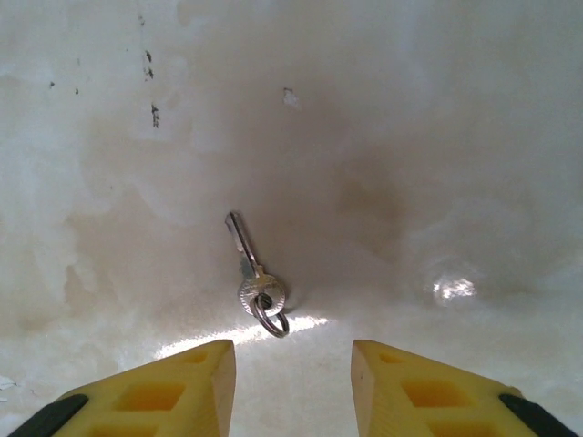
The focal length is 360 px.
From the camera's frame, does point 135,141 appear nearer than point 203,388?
No

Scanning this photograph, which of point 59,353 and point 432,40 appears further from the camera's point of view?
point 59,353

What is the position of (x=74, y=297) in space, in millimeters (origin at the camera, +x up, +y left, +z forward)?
(-26, 75, 123)

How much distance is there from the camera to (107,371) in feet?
0.42

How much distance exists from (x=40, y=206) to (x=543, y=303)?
15.9cm

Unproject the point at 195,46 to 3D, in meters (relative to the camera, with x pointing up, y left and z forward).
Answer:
(0.049, 0.027, 0.098)

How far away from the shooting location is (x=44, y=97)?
0.11 meters

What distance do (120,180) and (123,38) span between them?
0.04 meters

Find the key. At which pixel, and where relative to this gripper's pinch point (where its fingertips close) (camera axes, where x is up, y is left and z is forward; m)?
[253,277], offset (0.018, 0.012, 0.019)

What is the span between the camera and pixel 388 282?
0.351 feet

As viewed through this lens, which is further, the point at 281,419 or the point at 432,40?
the point at 281,419

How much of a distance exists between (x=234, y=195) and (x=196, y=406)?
0.06m

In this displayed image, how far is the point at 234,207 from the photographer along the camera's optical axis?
0.11m

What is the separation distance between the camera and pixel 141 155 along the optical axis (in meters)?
0.11

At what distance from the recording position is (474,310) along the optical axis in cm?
10.6

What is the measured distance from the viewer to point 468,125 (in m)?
0.09

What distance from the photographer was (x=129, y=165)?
10.9 cm

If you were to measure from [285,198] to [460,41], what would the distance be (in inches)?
2.41
